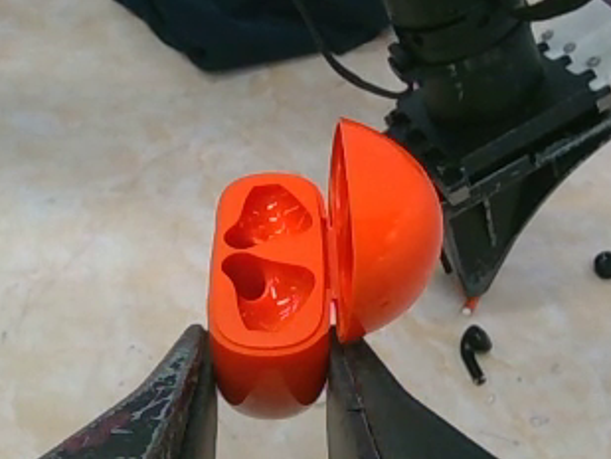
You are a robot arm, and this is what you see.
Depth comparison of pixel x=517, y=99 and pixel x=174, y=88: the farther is pixel x=174, y=88.
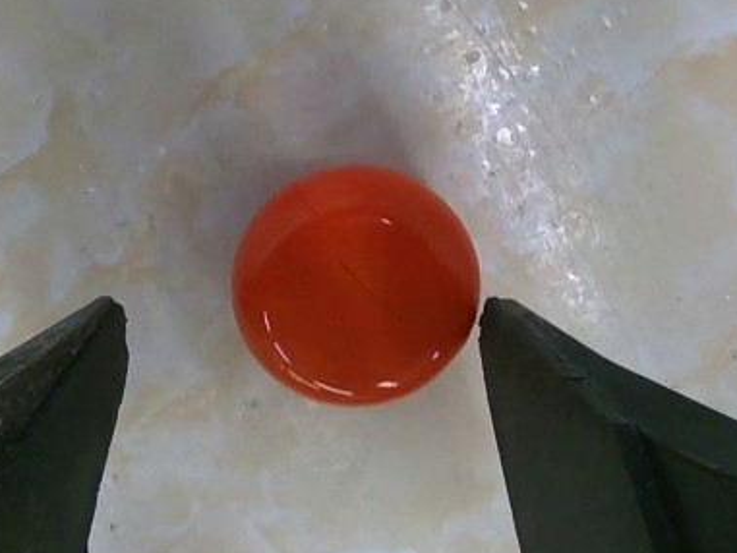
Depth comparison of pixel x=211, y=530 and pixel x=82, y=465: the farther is pixel x=211, y=530.
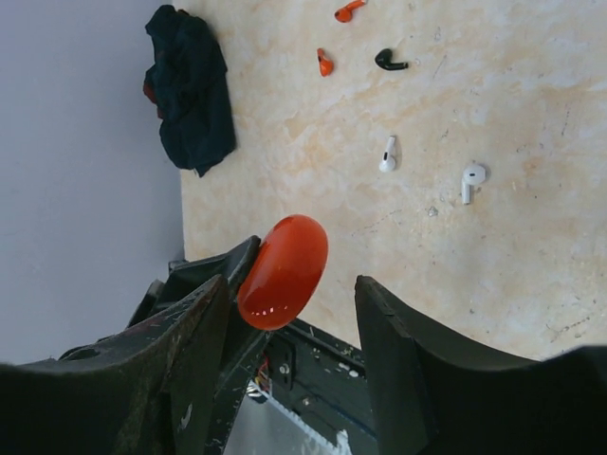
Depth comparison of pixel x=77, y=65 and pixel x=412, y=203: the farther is pixel x=77, y=65.
